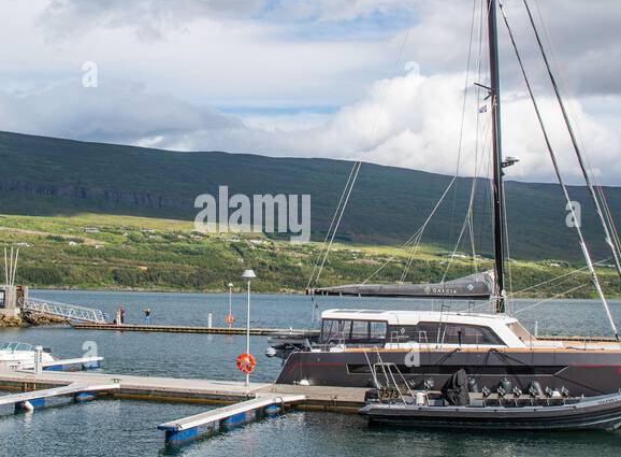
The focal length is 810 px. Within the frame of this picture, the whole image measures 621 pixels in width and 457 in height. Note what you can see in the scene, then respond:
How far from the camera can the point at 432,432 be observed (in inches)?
1295

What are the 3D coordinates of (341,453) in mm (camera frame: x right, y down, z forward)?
(1079, 8144, 29056)

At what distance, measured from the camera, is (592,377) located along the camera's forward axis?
1403 inches

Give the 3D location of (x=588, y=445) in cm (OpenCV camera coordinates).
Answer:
(1040, 821, 3094)

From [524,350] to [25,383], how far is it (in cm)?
2497

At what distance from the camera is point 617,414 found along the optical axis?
32334 mm

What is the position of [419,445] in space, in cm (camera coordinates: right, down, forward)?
(409, 824, 3063)

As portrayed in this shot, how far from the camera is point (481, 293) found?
40135 mm

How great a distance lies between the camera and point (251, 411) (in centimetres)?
3541

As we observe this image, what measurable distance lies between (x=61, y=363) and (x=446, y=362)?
2555 centimetres

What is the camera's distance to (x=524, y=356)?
1419 inches

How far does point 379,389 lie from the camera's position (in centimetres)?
3483

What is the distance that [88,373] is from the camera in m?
45.4

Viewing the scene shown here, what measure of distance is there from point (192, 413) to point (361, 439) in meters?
8.95

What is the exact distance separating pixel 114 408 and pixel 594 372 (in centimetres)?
2180

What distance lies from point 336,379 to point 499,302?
28.1ft

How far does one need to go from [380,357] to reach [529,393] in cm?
698

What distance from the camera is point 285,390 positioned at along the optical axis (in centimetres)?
3878
